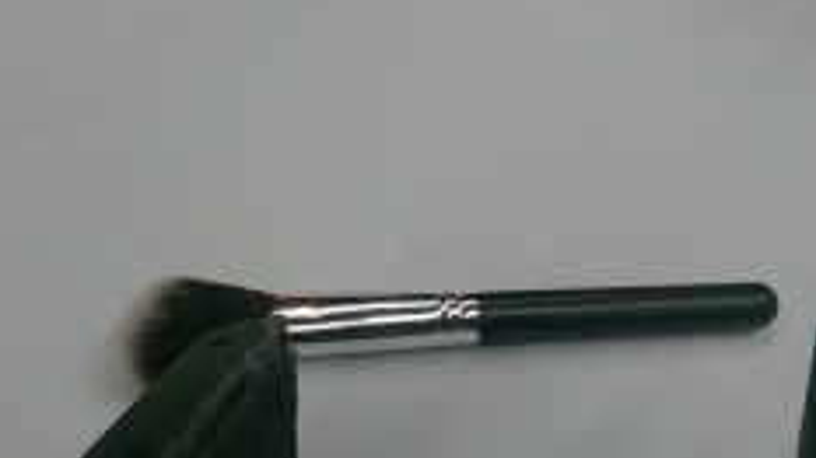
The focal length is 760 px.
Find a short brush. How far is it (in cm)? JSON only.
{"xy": [341, 326], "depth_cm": 17.3}
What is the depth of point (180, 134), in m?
0.215
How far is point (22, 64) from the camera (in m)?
0.230
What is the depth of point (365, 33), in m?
0.251
